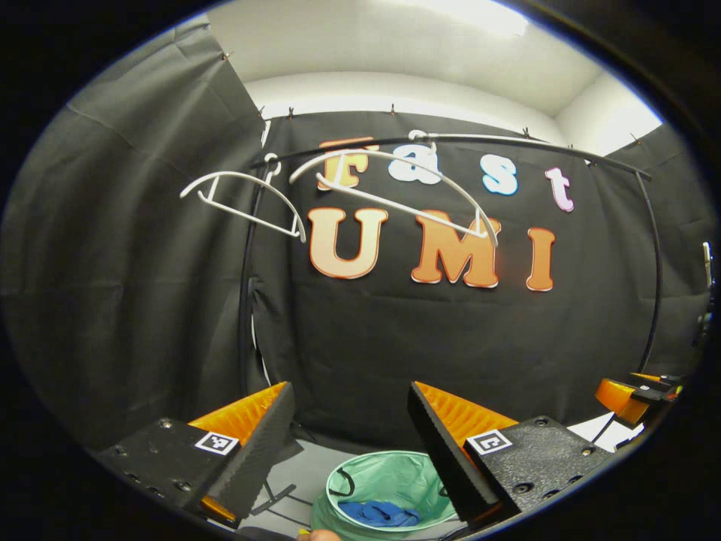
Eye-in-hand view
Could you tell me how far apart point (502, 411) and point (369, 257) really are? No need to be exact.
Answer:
104 cm.
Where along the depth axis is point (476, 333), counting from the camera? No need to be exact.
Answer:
85 cm.
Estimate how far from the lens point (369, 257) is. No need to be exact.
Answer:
91 cm.
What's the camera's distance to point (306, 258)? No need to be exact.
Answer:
97 cm.
